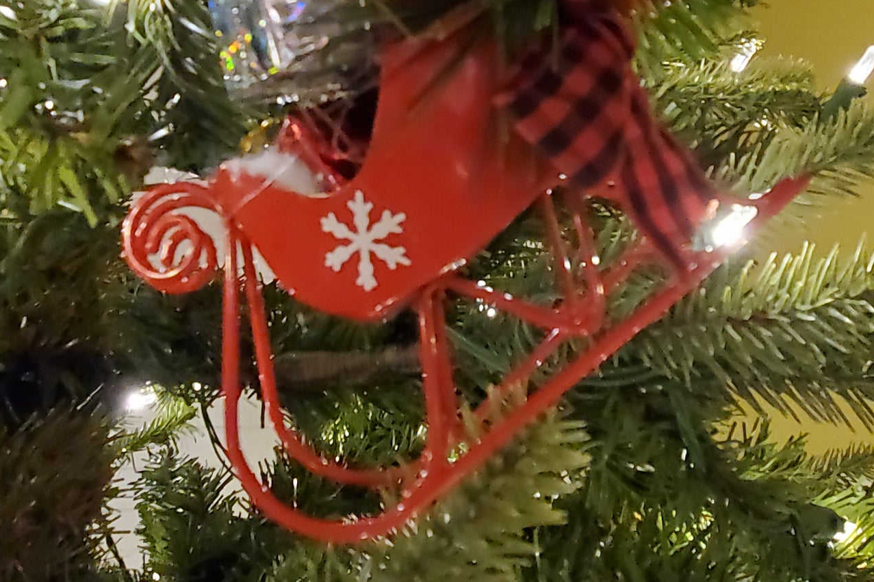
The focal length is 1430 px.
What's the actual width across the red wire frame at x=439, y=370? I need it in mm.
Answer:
34 mm
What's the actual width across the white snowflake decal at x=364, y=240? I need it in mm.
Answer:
17 mm
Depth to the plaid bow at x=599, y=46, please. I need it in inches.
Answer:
9.9 in
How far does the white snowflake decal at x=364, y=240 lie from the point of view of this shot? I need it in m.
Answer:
0.271 m
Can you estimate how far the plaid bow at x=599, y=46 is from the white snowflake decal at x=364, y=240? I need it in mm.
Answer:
58 mm
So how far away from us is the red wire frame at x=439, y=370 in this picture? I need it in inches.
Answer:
11.1 in
